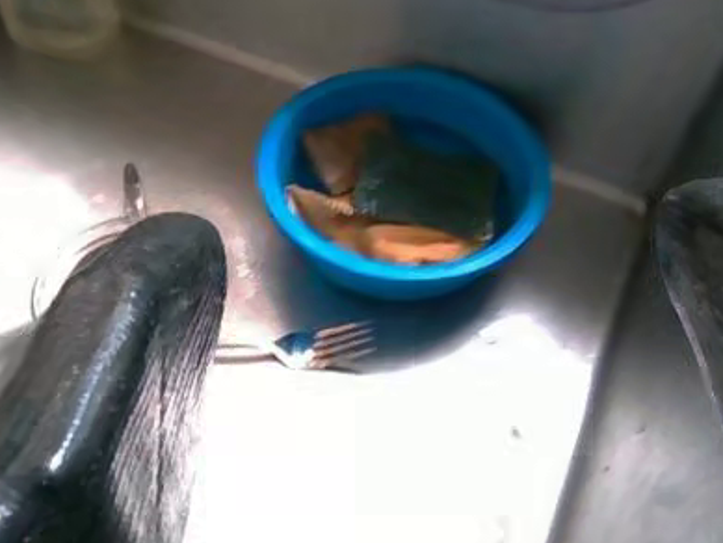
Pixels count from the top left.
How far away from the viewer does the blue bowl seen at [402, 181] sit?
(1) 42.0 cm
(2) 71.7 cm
(1)
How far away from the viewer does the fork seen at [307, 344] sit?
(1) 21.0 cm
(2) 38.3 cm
(2)
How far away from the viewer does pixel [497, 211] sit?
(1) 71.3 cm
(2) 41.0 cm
(2)
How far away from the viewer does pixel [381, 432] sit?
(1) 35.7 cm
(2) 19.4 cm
(1)
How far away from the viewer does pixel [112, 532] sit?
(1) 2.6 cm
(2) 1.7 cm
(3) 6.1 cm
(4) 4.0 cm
(3)
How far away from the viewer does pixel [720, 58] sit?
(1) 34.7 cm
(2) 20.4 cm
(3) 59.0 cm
(1)
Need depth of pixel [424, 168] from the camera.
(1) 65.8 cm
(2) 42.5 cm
(2)
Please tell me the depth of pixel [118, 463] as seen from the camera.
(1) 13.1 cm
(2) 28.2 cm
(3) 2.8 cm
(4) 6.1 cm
(4)
